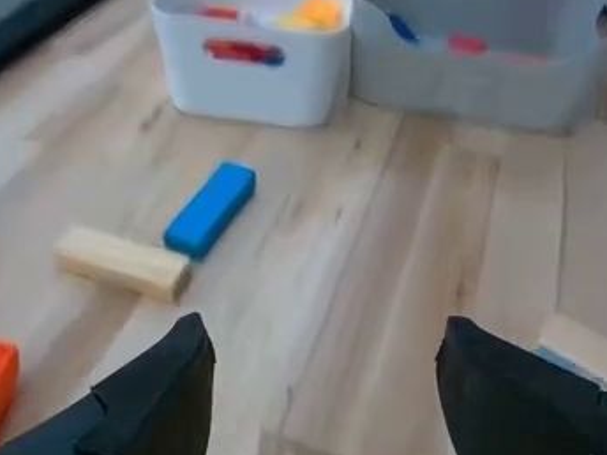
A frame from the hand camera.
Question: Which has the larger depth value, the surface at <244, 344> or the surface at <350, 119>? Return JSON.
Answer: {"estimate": "surface at <350, 119>"}

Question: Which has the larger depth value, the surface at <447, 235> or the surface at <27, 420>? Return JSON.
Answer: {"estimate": "surface at <447, 235>"}

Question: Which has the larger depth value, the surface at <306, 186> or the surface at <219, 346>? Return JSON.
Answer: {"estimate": "surface at <306, 186>"}

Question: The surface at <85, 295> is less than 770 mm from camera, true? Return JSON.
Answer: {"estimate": true}

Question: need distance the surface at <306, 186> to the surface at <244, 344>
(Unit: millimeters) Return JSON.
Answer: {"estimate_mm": 134}

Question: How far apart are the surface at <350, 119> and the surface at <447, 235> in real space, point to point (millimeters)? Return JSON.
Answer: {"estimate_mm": 135}

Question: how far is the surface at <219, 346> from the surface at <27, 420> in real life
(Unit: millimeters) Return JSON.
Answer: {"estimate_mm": 99}

